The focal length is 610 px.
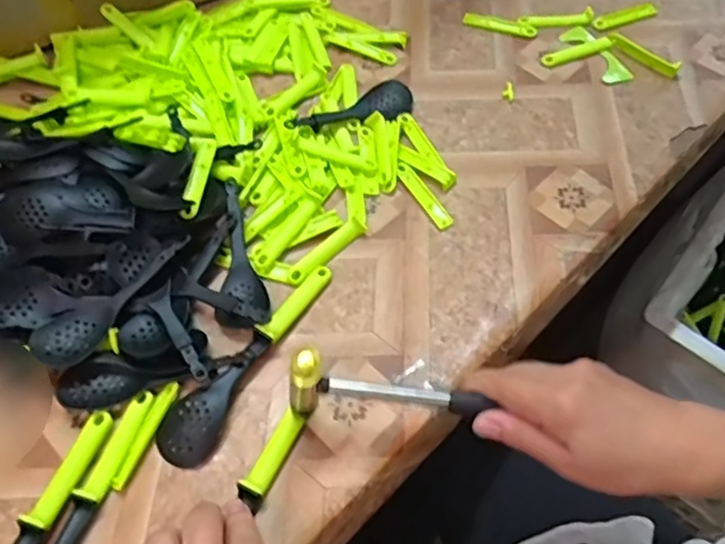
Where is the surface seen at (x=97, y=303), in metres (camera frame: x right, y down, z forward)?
(-0.191, 0.023, 0.443)

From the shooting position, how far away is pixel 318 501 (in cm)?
39.0

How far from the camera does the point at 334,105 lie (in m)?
0.565

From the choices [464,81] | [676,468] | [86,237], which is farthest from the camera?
[464,81]

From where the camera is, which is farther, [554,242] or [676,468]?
[554,242]

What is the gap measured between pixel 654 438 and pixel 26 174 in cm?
47.6

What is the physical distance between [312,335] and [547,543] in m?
0.252

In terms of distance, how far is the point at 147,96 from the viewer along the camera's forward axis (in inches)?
21.05

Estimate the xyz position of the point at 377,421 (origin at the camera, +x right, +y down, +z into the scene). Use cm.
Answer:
(1.1, 10.3, 42.4)

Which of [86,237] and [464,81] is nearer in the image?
[86,237]

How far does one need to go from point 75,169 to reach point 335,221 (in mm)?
209

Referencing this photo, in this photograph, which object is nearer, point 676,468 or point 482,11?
point 676,468

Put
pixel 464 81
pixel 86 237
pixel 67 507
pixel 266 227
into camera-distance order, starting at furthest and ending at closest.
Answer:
pixel 464 81 → pixel 266 227 → pixel 86 237 → pixel 67 507

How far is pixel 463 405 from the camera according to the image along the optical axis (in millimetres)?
388

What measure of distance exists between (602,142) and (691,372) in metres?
0.342

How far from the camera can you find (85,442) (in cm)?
39.5

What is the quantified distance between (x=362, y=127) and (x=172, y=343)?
259 mm

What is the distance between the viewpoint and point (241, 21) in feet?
2.070

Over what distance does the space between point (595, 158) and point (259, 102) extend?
0.309m

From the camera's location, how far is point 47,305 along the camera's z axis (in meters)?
0.436

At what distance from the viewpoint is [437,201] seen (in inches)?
20.33

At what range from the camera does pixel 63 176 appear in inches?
18.73

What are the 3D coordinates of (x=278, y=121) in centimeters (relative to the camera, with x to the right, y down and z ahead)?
(-7.6, -13.5, 55.0)
